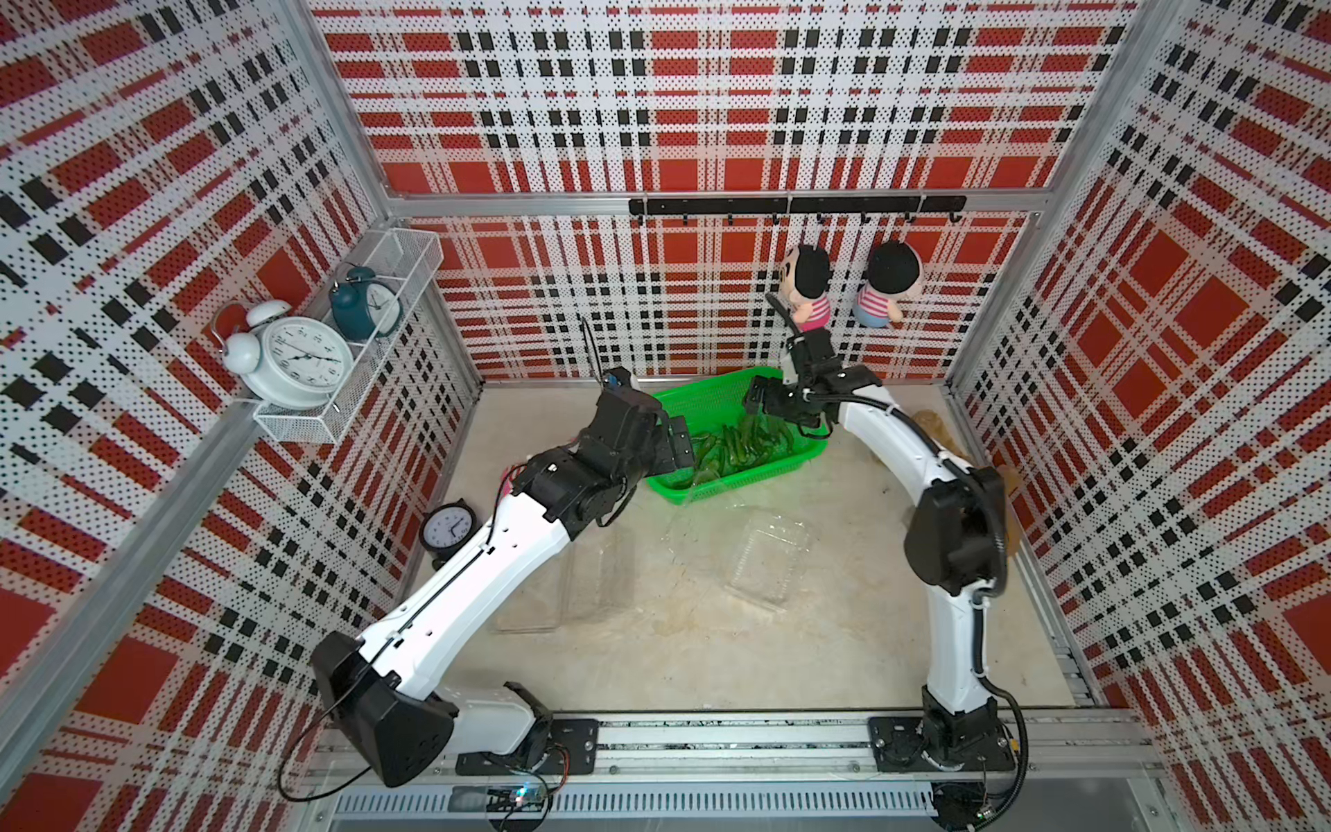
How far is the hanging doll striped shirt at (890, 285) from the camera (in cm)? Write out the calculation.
Physical span ≈ 16.4 cm
Endpoints: (879, 328), (901, 242)
Span in pixels = √((901 − 879)² + (328 − 242)²) = 89 px
Focal length ≈ 510 px
Distance = focal length × physical span / span in pixels = 510 × 16.4 / 89 = 94.0 cm
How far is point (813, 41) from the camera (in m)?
0.744
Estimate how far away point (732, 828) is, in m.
0.697
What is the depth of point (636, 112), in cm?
81.6
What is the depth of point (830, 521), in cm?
99.4
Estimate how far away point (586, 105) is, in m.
0.809
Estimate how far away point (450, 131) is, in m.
0.835
